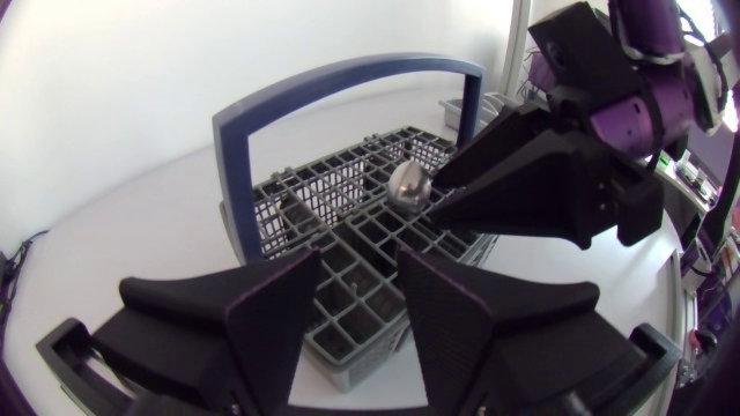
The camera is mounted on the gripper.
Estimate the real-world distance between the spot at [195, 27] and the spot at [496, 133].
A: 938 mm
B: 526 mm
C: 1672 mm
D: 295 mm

B

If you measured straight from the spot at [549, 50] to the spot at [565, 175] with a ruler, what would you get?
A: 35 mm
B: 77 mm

B

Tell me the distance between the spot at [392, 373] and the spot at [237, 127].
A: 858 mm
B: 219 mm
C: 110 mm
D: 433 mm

B

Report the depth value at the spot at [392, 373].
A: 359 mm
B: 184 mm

B

